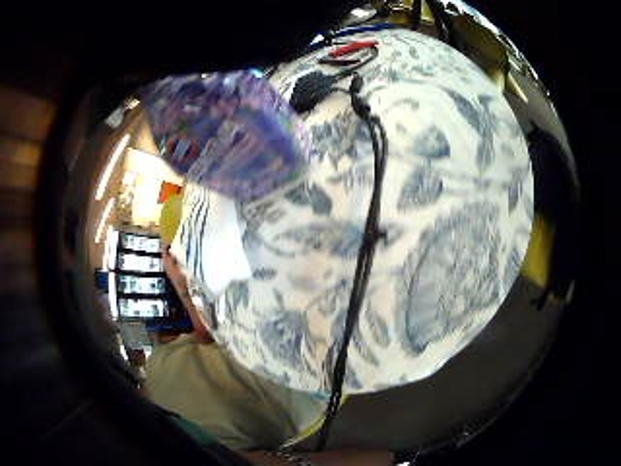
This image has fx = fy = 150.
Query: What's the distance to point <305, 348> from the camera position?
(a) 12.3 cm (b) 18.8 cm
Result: a
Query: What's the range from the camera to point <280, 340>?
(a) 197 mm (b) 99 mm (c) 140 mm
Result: c
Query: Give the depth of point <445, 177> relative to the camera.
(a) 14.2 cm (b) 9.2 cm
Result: b
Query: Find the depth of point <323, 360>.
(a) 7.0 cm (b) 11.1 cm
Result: b
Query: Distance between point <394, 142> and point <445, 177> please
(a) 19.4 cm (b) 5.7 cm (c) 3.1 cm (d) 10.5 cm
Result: b
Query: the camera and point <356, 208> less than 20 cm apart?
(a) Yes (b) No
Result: a
